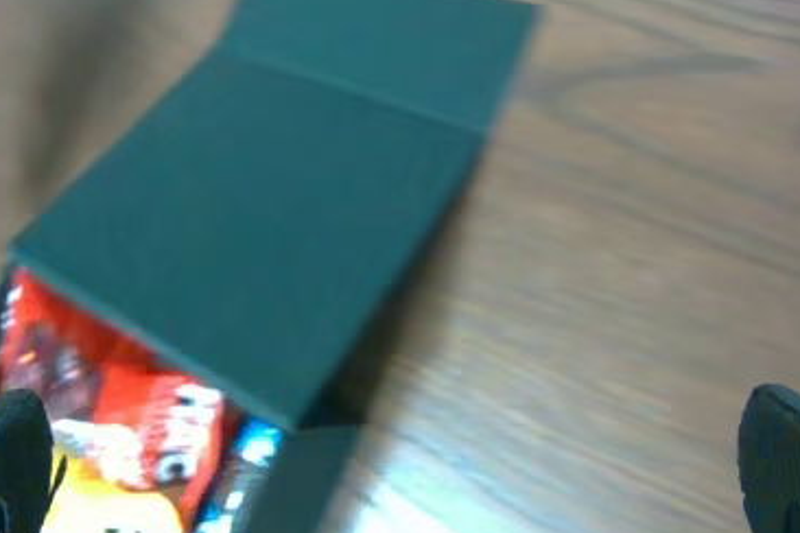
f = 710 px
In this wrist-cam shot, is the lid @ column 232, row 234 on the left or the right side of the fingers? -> Left
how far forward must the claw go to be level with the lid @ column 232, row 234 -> 25 centimetres
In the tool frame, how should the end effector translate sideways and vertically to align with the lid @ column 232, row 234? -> 8 centimetres to the left, 11 centimetres down
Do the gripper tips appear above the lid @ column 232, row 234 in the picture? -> No
